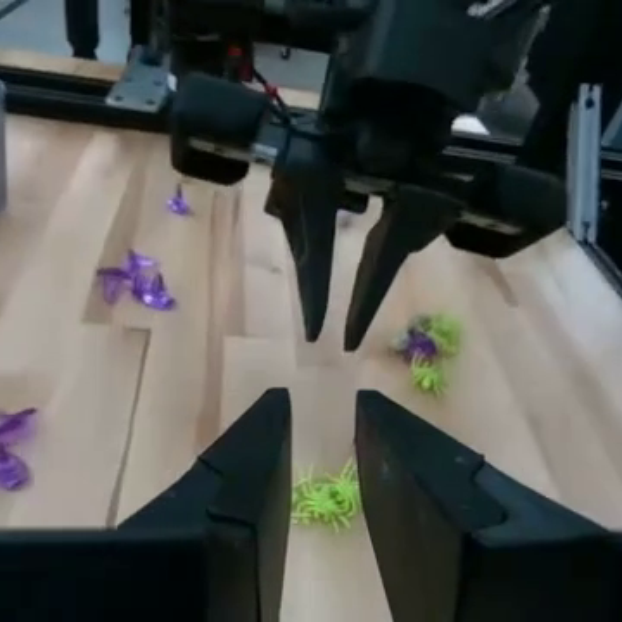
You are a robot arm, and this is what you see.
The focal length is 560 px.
How far must you still advance to be level with the thin purple trinket at pixel <6, 469>?
A) 7.0 cm B) 11.6 cm
-> B)
Figure out whether the thin purple trinket at pixel <6, 469> lies left or right of the hand.
A) left B) right
-> A)
Robot, how far up or down in your own frame do you need to shift to line up with the thin purple trinket at pixel <6, 469>?
A) 9.6 cm down B) 9.6 cm up
-> A)
